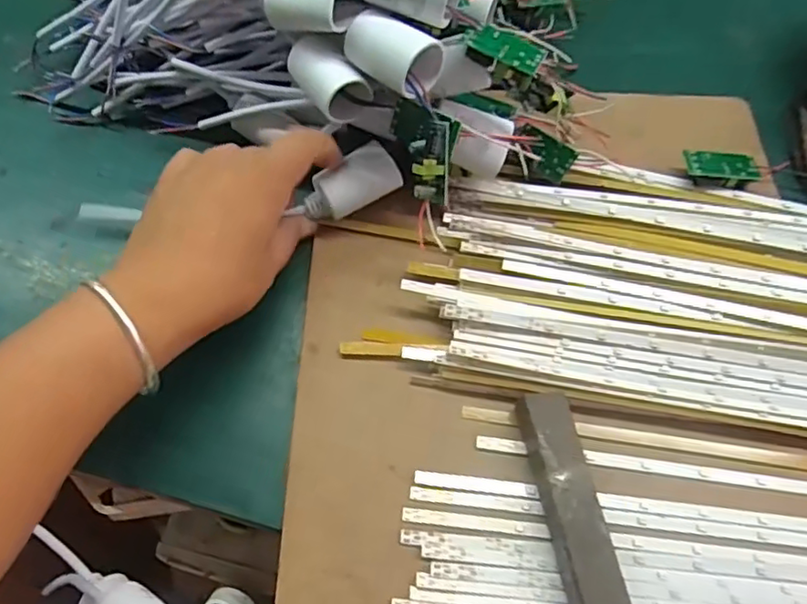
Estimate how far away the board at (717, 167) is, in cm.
35.3
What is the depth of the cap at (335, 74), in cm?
31.5
